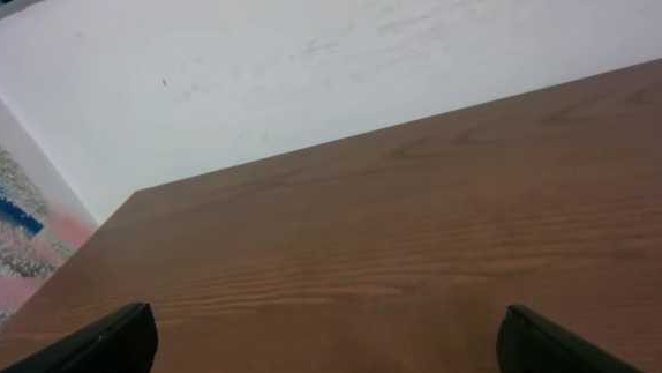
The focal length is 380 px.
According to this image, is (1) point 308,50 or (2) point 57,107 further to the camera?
(2) point 57,107

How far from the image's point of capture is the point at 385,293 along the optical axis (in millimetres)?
315

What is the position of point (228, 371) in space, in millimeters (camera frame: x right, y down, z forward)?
(-82, 147, 294)

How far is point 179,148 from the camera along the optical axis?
68.1 cm

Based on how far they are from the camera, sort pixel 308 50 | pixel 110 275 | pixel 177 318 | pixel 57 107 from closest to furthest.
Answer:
pixel 177 318, pixel 110 275, pixel 308 50, pixel 57 107

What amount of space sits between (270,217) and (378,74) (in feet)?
0.913

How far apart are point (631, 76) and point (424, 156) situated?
29.7 centimetres

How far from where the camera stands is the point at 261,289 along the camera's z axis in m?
0.368

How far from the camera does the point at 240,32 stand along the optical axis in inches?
22.36

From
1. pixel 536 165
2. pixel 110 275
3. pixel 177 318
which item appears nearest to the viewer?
pixel 177 318

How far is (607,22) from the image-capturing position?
0.512 metres

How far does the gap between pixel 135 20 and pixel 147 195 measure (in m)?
0.299

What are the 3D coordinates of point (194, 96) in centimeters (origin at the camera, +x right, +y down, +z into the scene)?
(-23.1, -15.2, 62.8)

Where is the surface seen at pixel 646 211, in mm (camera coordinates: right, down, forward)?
(255, 21, 305)

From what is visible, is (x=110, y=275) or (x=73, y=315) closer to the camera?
(x=73, y=315)

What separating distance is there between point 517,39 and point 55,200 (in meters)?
0.874

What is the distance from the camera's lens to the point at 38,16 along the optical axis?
1.932 feet

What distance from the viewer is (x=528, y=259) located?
0.987ft

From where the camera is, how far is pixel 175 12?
0.562 m

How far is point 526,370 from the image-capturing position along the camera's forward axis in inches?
3.27

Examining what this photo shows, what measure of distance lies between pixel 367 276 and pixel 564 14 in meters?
0.458

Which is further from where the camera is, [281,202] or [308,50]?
[308,50]

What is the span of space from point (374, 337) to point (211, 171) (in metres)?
0.509
